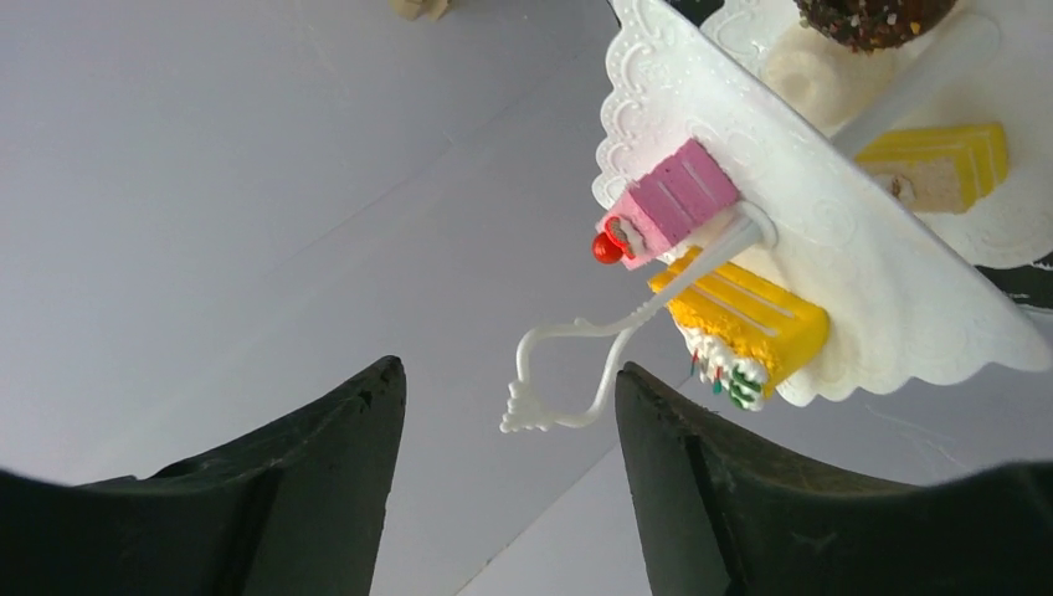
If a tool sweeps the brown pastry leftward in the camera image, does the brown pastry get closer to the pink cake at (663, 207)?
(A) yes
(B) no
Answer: A
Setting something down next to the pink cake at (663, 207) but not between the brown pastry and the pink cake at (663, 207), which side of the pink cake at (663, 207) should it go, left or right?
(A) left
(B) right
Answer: A
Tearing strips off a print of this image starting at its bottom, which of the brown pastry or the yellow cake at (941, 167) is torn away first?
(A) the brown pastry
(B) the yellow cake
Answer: B
